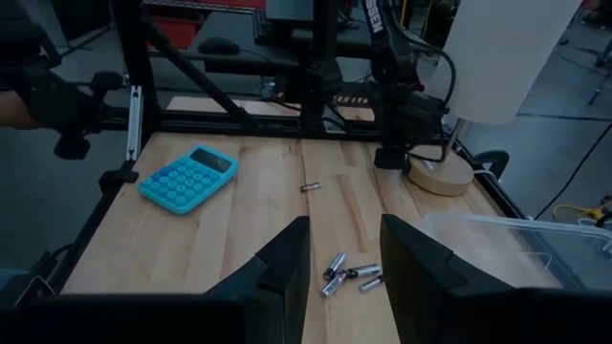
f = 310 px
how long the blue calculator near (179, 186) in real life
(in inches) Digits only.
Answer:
6.2
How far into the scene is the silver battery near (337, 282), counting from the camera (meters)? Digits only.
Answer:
0.436
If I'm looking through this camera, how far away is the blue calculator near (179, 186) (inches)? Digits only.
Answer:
20.9
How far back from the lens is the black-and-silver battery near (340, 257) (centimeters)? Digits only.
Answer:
46.8
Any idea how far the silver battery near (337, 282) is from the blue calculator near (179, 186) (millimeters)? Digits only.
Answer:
306
